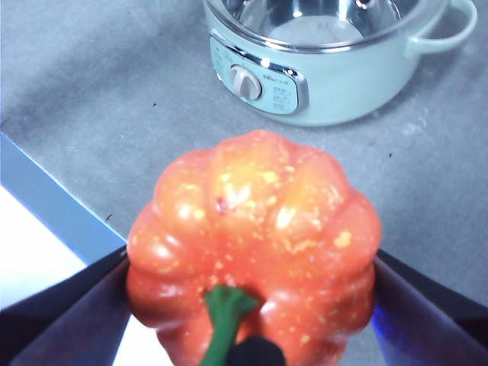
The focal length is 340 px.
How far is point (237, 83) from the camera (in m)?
0.35
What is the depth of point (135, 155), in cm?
43.3
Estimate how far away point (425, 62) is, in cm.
44.0
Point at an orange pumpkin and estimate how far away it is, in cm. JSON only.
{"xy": [255, 244], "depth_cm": 9.2}
